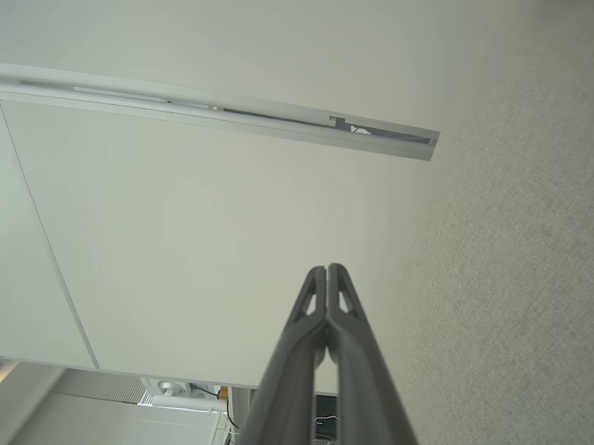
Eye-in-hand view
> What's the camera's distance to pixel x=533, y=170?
~19.2 cm
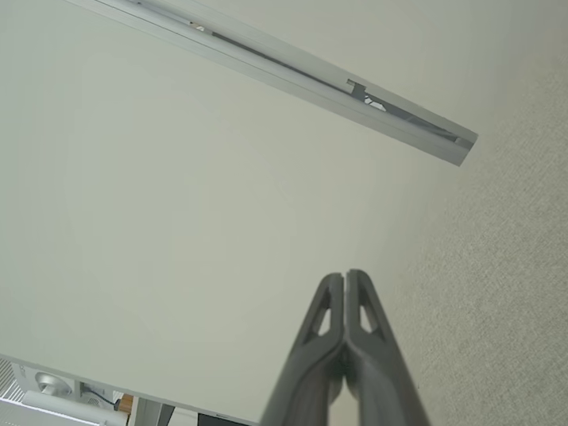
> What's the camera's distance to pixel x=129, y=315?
~104.8 cm
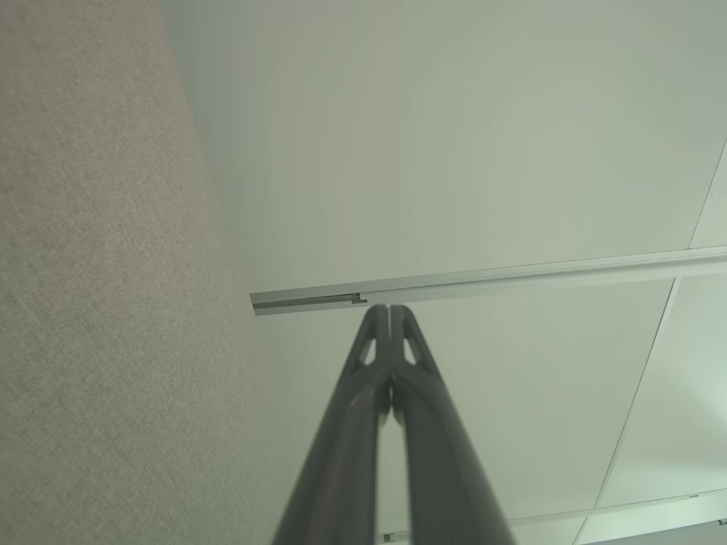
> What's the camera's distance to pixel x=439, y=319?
~87.0 cm
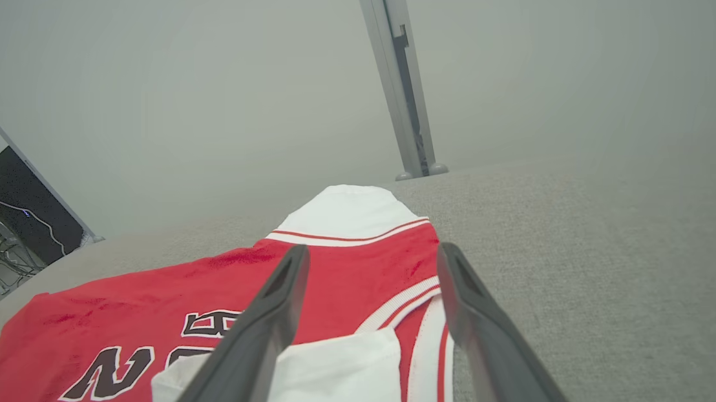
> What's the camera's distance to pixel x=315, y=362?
~16.8 cm
